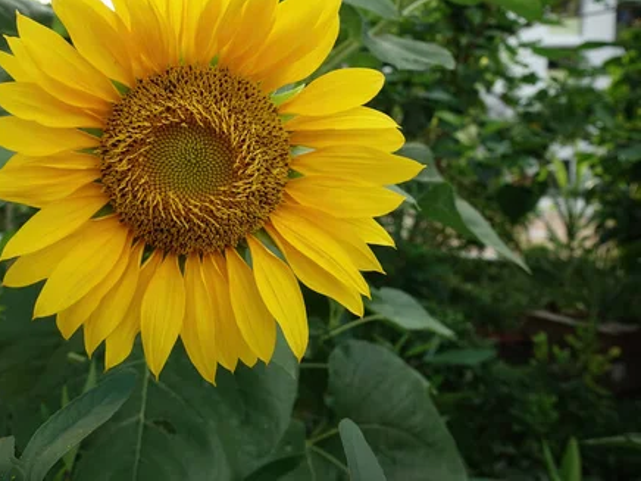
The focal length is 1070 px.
The scene depth at the large green leaf seen at column 193, row 425 is 46.6 centimetres.
Seen from the camera, the yellow petal seen at column 357, row 165 lies at a depth of 43.0 centimetres.
In camera coordinates, the flower disc florets seen at column 194, row 159 have a depth of 46.8 centimetres.
